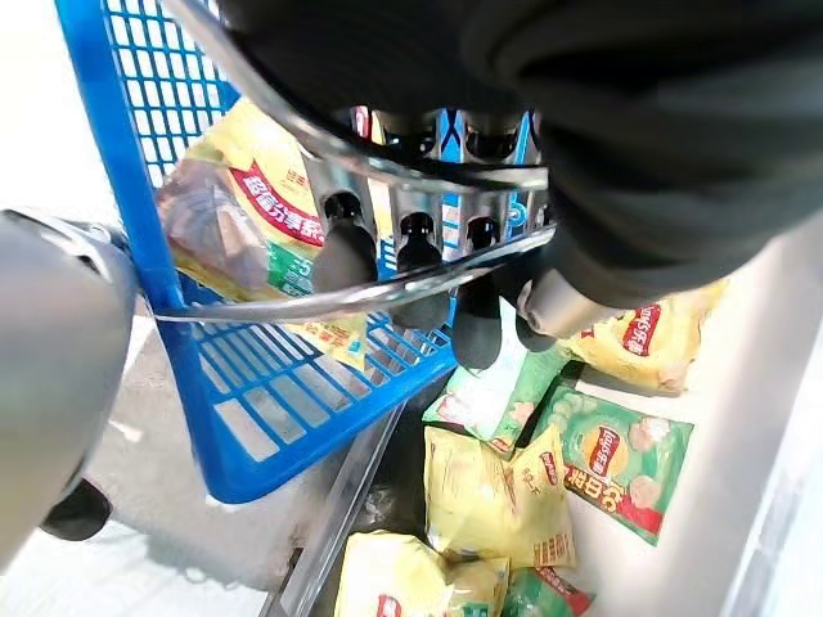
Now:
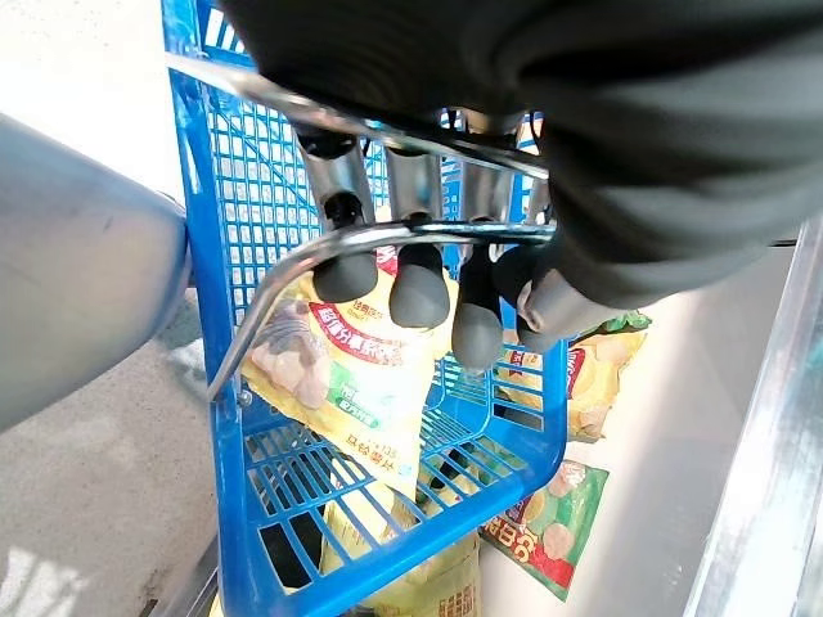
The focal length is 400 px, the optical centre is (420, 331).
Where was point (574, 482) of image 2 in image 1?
[657, 436]
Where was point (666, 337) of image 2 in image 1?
[755, 275]
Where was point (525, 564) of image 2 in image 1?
[613, 514]
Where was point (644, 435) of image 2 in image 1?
[732, 385]
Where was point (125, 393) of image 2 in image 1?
hidden
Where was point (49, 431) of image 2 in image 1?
hidden
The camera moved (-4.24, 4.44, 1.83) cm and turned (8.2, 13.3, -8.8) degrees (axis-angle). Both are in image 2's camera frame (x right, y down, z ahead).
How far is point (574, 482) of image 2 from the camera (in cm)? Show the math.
In image 1: (657, 436)
Lens distortion: small
Corrected for the turn = (657, 436) rotated by (-8.2, -13.3, 8.8) degrees = (532, 513)
Shift in x = 532 − 574 = -42 px
Pixels from centre = 532 − 420 = 112 px
Depth = (focal length × move right − pixels from centre × move ahead) / shift = (400 × (-4.24) − 112 × 1.83) / (-42) = (-1696 − 204.96) / (-42) = -1900.96 / (-42) = 45.3 cm
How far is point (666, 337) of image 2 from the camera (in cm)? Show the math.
In image 1: (755, 275)
Lens distortion: small
Corrected for the turn = (755, 275) rotated by (-8.2, -13.3, 8.8) degrees = (620, 374)
Shift in x = 620 − 666 = -46 px
Pixels from centre = 620 − 420 = 200 px
Depth = (focal length × move right − pixels from centre × move ahead) / shift = (400 × (-4.24) − 200 × 1.83) / (-46) = (-1696 − 366) / (-46) = -2062 / (-46) = 44.8 cm
